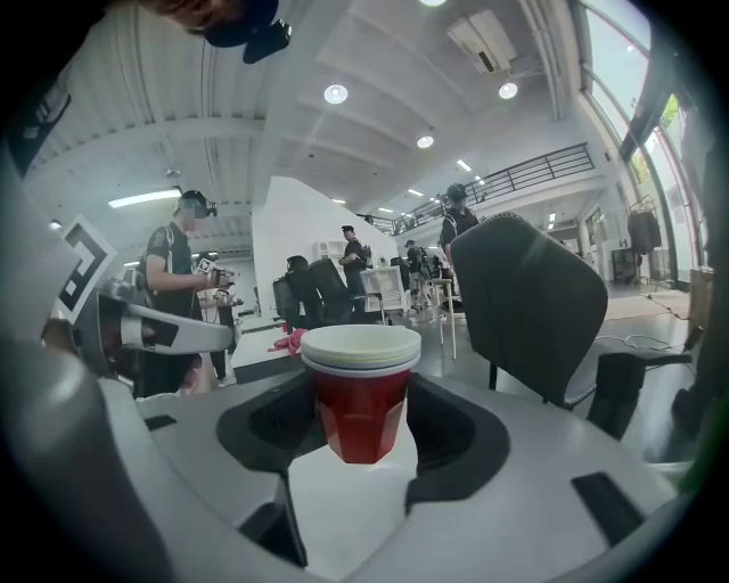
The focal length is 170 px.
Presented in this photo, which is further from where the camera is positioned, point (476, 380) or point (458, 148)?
point (458, 148)

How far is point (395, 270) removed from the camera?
1.771m

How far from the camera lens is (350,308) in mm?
1359

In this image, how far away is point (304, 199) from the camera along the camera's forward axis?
360.5 centimetres

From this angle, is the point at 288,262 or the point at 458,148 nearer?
the point at 288,262

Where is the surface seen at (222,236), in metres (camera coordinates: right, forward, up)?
(-3.666, 3.589, 1.339)

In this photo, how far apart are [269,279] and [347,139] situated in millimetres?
5248

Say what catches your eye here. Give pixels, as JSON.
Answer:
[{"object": "red cup", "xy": [362, 392]}]

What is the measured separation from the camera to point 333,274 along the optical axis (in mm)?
1332

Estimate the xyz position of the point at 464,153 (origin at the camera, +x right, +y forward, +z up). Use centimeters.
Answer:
(313.5, 411.2, 425.2)

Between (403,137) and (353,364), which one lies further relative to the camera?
(403,137)

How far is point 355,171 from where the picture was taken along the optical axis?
619.4cm

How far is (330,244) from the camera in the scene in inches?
152.80

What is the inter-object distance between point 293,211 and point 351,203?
17.349ft

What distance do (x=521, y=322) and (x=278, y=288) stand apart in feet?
8.920

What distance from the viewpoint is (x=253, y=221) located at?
2532 mm

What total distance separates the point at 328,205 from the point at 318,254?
56.04 inches

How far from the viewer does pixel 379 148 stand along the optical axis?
5160 millimetres
